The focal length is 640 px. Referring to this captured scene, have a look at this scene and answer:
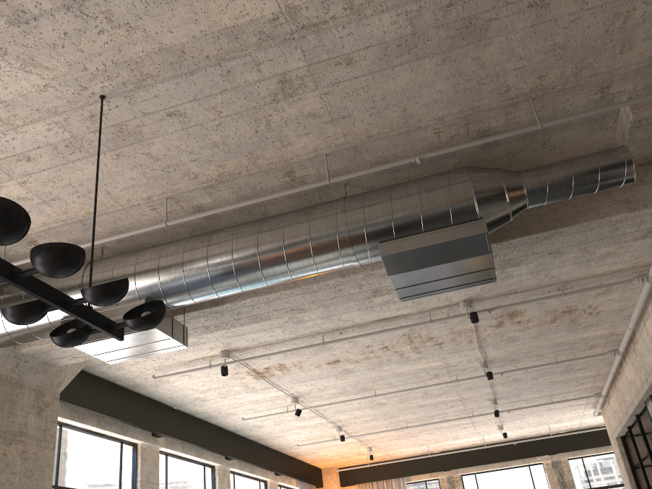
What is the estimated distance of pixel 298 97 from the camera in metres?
3.60

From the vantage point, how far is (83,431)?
23.0ft

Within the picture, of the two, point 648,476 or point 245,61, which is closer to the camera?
point 245,61

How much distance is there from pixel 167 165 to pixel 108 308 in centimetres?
114

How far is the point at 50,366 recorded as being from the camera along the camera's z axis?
5627 mm

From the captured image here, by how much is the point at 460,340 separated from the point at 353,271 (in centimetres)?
315

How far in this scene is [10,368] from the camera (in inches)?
206

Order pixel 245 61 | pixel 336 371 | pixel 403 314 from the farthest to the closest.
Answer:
1. pixel 336 371
2. pixel 403 314
3. pixel 245 61

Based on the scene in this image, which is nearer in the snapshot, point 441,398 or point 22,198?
point 22,198

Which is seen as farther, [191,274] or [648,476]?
[648,476]

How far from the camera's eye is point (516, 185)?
3.93 meters

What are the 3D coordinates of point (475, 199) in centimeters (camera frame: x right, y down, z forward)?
(90, -27, 388)

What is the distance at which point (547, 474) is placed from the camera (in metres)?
13.6

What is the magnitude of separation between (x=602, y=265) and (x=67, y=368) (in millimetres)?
4980

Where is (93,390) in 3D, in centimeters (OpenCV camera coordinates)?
(-252, 158, 690)

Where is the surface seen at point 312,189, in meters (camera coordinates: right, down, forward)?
(-0.09, -0.38, 4.46)

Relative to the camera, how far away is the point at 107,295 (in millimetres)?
2575

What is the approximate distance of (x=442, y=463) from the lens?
1409 cm

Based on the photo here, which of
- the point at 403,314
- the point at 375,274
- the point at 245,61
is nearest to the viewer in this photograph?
the point at 245,61

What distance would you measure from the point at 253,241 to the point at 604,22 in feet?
7.83

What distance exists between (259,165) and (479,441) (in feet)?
36.7

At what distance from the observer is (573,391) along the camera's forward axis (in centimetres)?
1038

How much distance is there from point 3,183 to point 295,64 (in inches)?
80.4
